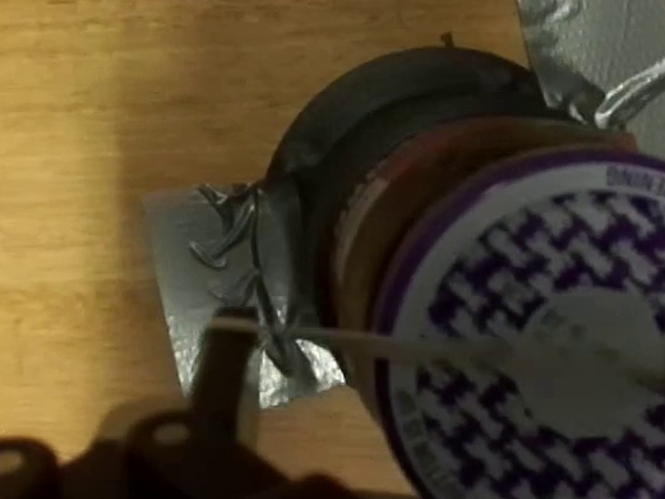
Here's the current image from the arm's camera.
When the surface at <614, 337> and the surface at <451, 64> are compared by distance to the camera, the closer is the surface at <614, 337>.
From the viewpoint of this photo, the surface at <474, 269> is 14.2 centimetres away.
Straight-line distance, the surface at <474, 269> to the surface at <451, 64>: 12.8 centimetres.
